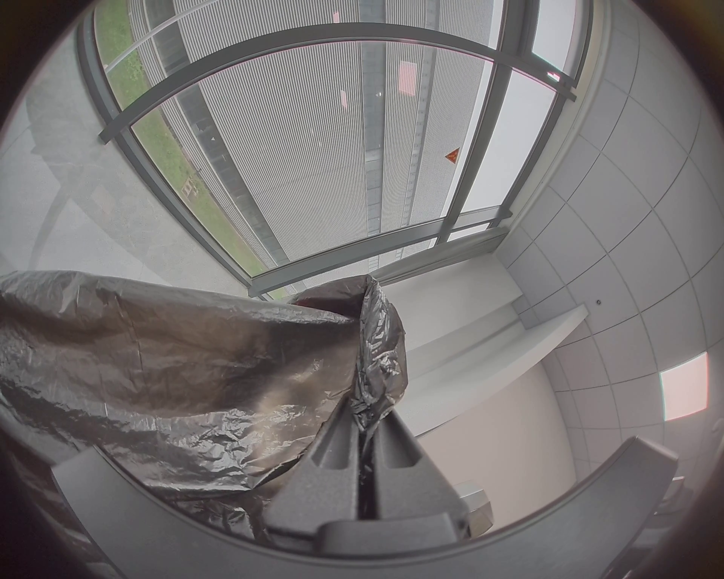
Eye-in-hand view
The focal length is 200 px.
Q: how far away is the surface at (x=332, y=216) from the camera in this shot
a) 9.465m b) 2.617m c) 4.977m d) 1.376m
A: d
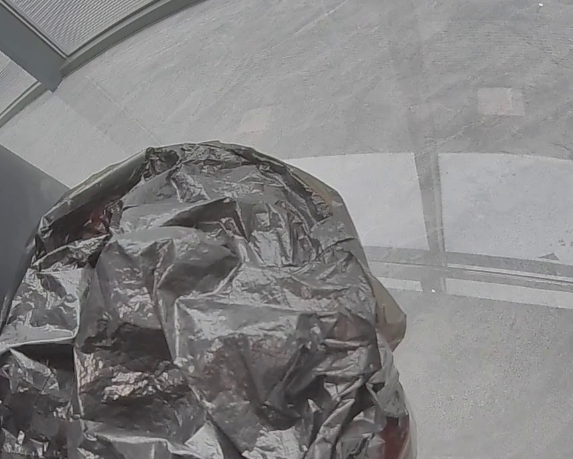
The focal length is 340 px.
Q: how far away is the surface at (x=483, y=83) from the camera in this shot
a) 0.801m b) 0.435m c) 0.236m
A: b
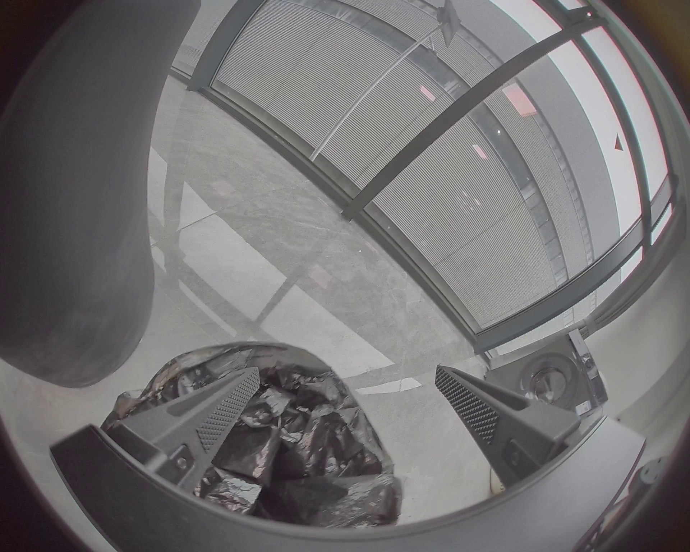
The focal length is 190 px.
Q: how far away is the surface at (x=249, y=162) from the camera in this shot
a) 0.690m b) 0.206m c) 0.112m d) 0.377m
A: a
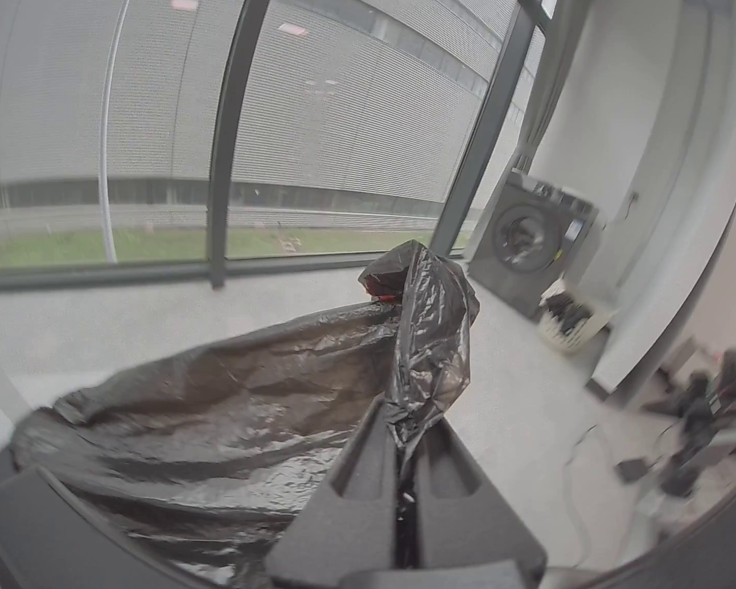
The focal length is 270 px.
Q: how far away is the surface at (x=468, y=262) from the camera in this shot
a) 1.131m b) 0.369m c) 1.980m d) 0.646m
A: c
